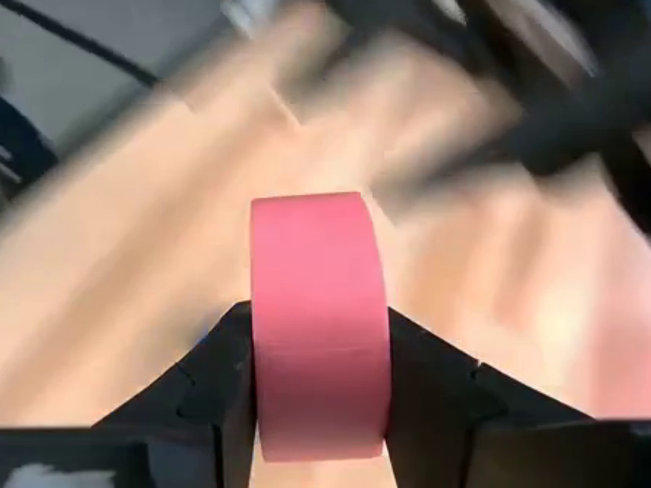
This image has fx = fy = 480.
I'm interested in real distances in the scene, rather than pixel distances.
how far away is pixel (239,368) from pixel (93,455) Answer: 1.7in
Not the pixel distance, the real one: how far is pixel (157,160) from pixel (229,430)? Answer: 11.9in
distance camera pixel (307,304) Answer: 3.3in
